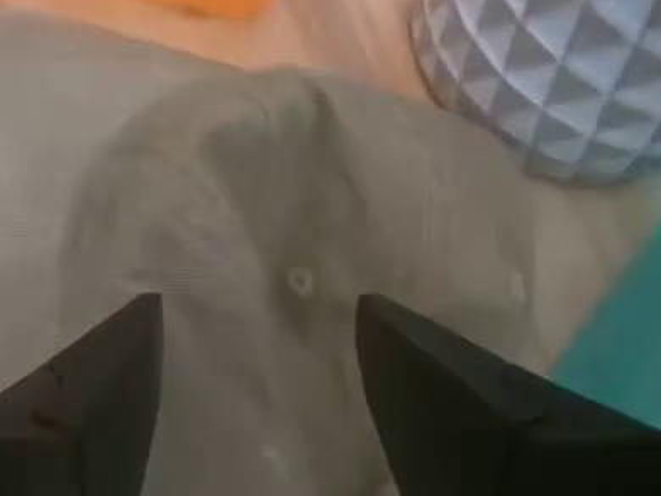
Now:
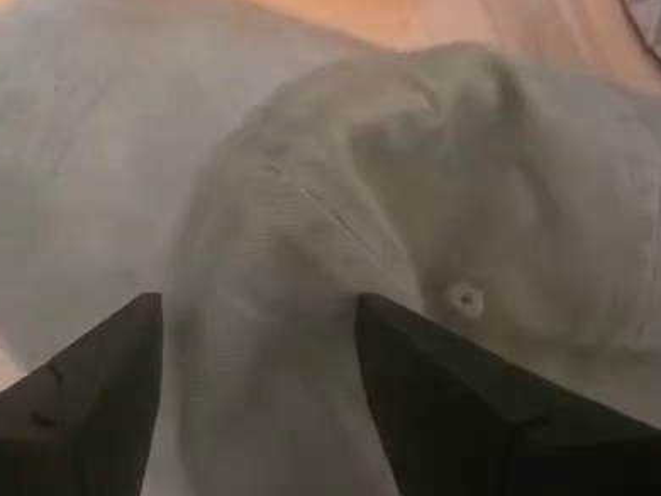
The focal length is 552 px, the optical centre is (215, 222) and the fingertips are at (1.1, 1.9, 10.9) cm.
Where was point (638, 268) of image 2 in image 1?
[419, 249]
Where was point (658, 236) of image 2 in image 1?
[428, 223]
